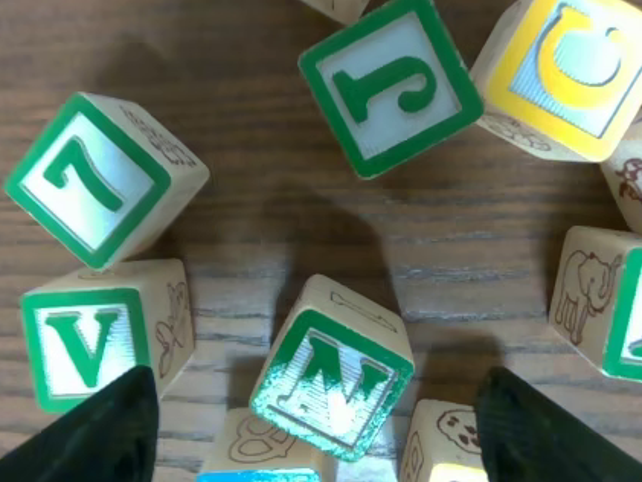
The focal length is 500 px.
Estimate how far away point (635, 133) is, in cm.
11.0
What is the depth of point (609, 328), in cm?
10.8
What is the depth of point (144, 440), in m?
0.09
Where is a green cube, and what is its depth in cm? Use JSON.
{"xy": [386, 73], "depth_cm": 10.3}
